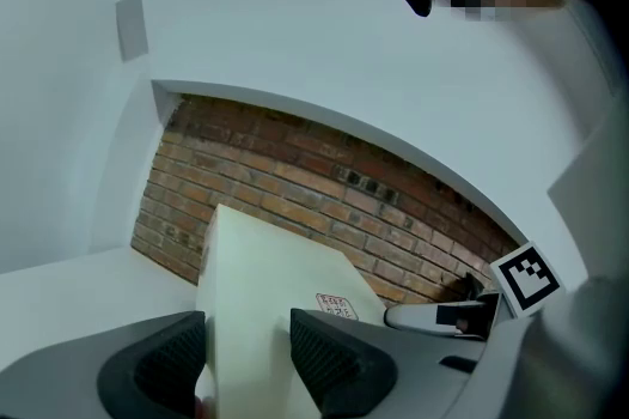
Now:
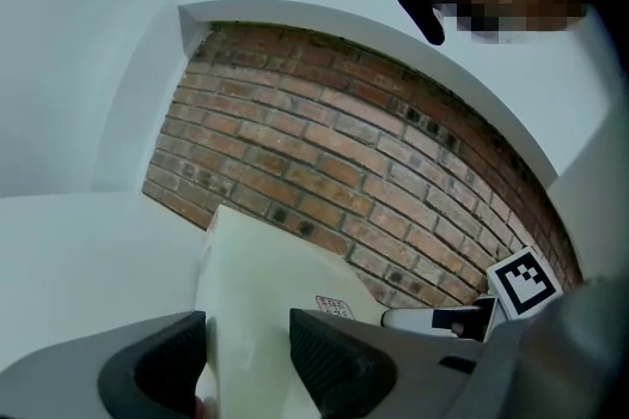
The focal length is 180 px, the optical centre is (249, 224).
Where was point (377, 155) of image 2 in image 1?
[320, 217]
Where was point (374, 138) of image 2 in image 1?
[318, 203]
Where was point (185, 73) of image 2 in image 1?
[162, 141]
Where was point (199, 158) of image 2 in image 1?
[178, 221]
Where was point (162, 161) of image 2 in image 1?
[146, 220]
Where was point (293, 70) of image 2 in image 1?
[252, 145]
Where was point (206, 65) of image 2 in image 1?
[179, 135]
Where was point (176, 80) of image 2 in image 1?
[154, 148]
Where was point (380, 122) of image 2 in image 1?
[324, 189]
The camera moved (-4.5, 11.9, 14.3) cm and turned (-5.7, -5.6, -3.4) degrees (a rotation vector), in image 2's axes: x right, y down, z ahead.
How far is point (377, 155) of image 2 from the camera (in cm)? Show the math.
Match in image 1: (320, 217)
Lens distortion: too large to triangulate
Depth ~ 40.5 cm
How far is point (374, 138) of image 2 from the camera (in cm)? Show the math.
Match in image 1: (318, 203)
Lens distortion: too large to triangulate
Depth ~ 40.0 cm
